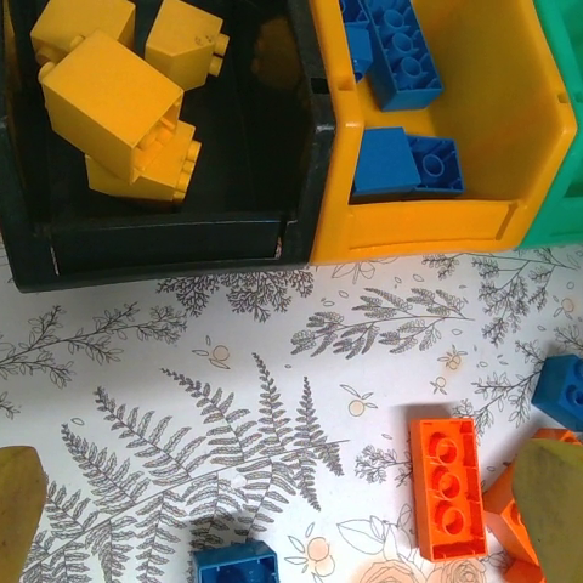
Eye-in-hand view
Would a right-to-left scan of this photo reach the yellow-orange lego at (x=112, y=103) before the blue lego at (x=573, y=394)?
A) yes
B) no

B)

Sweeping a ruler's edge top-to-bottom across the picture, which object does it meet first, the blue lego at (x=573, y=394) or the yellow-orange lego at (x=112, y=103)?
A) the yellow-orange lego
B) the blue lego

A)

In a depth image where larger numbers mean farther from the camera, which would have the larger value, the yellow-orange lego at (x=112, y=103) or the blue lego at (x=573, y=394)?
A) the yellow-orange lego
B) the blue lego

B)

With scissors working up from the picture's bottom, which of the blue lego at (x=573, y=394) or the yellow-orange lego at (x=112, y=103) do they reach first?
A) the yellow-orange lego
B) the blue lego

B)

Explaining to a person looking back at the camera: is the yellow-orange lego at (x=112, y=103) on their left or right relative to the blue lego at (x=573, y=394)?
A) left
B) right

B)

